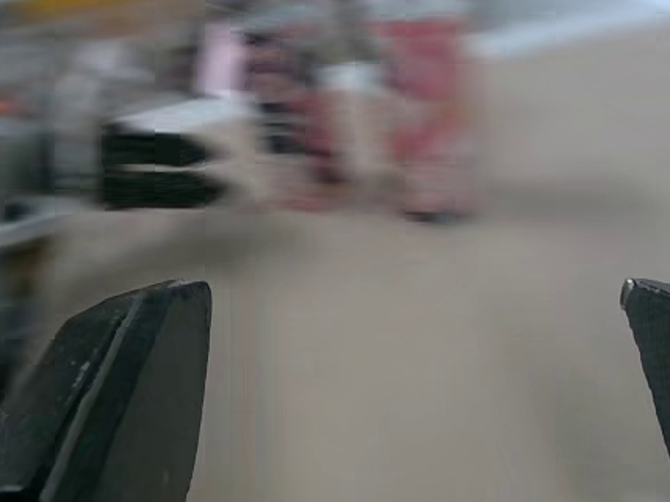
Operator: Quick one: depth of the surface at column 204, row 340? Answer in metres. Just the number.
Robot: 0.097
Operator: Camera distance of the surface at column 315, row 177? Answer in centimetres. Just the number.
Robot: 49.9
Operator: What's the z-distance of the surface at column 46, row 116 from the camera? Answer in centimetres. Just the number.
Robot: 41.7
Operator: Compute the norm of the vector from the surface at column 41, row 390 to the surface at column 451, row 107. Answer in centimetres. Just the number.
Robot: 40.3
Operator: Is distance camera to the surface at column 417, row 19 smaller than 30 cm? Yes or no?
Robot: No
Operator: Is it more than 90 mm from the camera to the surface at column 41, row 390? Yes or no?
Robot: No
